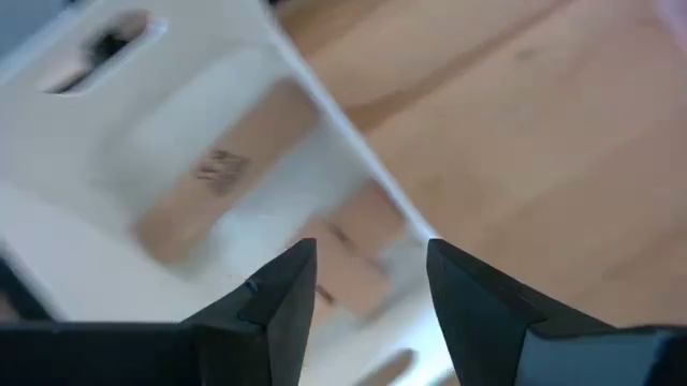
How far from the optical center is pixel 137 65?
0.173m

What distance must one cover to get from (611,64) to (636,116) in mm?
35

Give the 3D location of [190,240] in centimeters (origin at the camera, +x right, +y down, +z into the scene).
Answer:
(-9.0, 2.6, 20.0)

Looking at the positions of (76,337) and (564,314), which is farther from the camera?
(564,314)

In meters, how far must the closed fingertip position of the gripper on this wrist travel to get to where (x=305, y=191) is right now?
0.108

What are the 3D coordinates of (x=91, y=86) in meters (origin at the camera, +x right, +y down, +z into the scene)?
(-0.123, -0.053, 0.166)

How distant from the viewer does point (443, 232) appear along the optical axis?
21.3cm

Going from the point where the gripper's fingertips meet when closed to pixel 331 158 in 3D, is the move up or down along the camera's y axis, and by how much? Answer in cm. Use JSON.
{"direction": "up", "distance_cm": 4.2}

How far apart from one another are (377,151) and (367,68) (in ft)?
0.167

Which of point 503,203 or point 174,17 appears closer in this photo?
point 174,17

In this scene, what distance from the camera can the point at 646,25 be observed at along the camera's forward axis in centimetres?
20.7

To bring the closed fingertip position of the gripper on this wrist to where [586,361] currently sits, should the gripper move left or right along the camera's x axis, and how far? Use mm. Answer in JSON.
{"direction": "right", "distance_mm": 24}

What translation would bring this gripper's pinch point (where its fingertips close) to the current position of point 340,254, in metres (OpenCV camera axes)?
(-0.013, 0.013, 0.085)

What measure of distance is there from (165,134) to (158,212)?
0.158ft

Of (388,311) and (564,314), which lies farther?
(388,311)

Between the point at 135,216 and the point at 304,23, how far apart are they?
155mm

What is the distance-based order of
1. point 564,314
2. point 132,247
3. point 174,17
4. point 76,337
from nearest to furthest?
point 76,337
point 564,314
point 174,17
point 132,247

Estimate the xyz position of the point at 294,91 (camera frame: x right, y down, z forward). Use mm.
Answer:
(-29, -59, 196)

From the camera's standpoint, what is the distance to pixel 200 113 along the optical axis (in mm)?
210

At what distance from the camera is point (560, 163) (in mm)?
210

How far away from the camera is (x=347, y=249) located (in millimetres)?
193

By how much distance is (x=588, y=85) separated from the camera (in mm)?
208

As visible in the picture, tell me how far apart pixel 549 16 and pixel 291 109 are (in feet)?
0.540

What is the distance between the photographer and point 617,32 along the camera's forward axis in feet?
0.679

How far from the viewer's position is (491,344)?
7.2 cm

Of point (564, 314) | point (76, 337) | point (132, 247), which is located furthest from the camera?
point (132, 247)

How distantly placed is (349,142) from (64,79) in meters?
0.141
